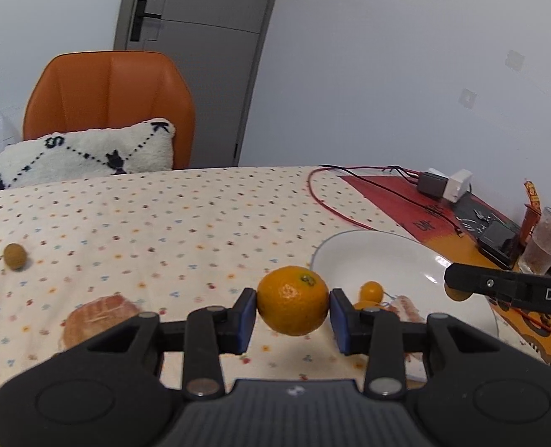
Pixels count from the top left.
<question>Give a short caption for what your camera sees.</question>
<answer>Orange fruit at a robot gripper</answer>
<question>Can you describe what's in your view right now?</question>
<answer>An orange fruit is at my black gripper above a table with a patterned cover, with a white dish holding several items to the right and an orange chair in the background.</answer>
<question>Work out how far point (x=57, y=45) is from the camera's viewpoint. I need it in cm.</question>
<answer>111.4 centimeters</answer>
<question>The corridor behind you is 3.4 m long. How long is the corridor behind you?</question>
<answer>The corridor behind me is 3.4 m long.</answer>
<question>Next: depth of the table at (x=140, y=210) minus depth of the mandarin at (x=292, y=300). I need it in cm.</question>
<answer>22.2 centimeters</answer>
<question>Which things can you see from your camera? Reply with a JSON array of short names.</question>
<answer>["orange fruit", "black gripper", "white dish", "table with patterned cover", "orange chair", "white cushion with dark marks", "grey door", "cables", "small brown round object", "flat reddish-brown round object"]</answer>
